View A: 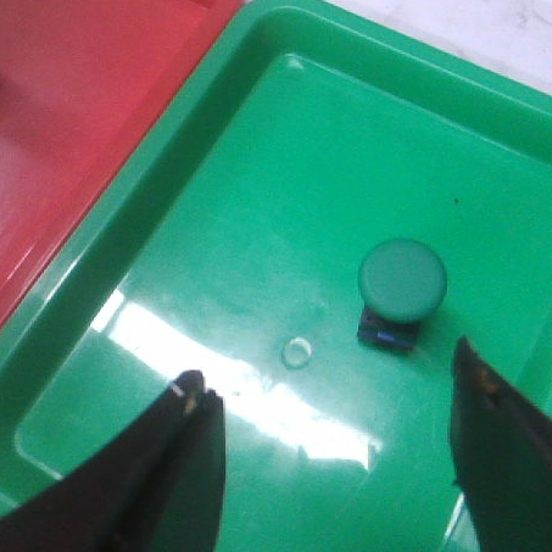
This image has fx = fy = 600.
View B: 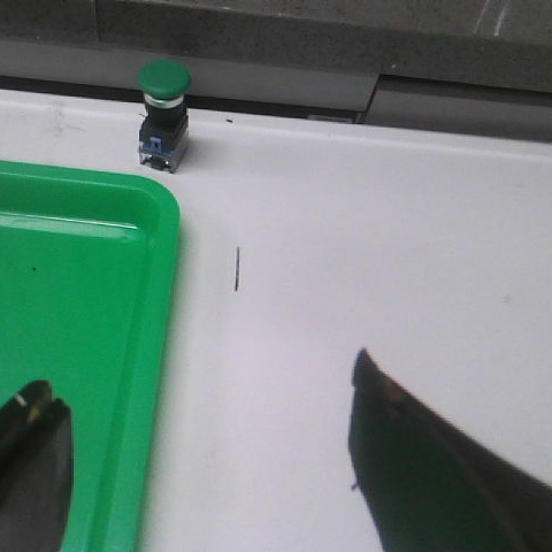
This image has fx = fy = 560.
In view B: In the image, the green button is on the left.
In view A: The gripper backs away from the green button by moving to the left.
